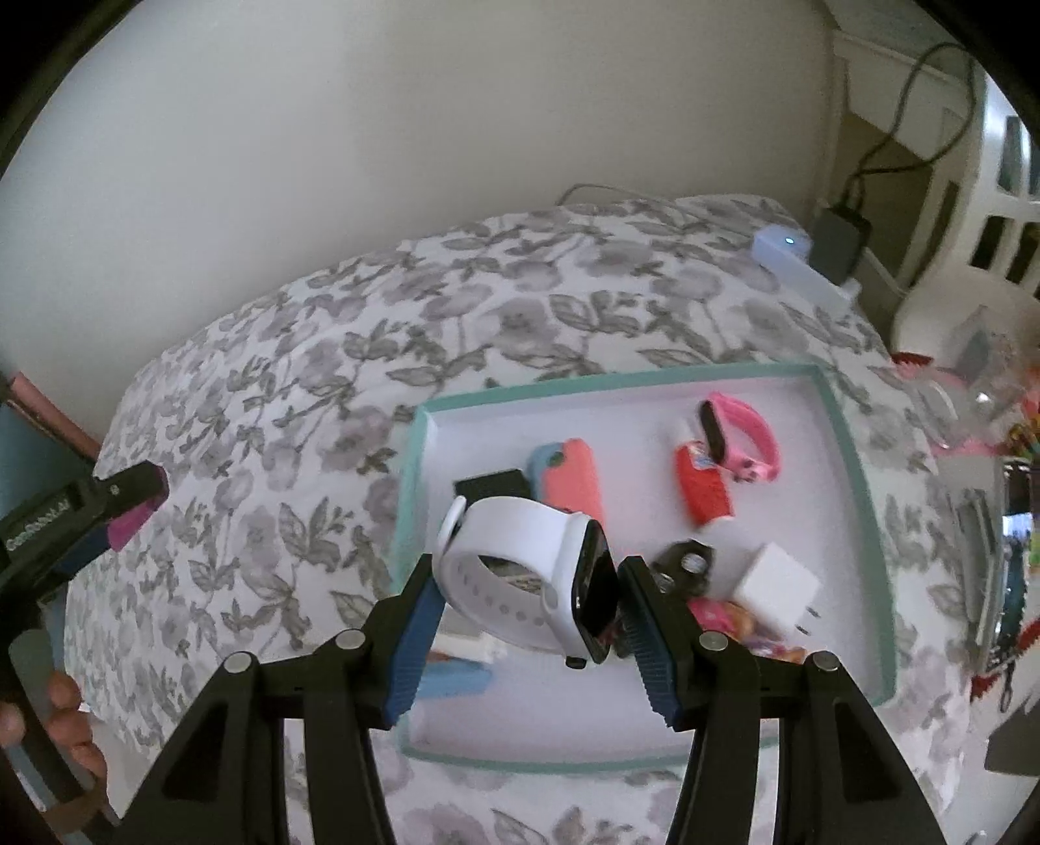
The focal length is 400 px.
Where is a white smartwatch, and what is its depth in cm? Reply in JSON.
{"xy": [569, 617], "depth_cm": 8.8}
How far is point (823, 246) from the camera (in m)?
0.236
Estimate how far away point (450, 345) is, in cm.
33.0
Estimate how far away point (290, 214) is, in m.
0.408
